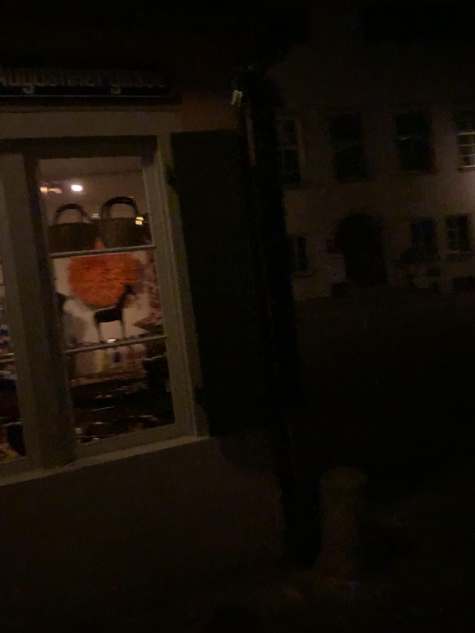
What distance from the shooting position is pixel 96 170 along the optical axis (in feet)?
12.9

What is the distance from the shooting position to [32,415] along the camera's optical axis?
2.50 meters

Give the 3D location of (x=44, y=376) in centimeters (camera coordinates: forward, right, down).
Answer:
(253, -92, 32)

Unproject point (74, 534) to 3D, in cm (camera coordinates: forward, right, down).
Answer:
(249, -77, 106)

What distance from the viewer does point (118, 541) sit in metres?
2.56

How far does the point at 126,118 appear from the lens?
2.58 m

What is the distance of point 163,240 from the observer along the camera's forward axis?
2670 mm

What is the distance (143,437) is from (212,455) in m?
0.37

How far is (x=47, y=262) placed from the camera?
2.50 m

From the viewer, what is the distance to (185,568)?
269cm

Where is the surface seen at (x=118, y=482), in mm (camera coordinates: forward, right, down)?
(2562, -571, 838)

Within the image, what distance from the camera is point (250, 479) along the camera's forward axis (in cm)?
277

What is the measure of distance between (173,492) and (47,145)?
179 centimetres

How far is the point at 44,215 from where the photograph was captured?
2.50 metres
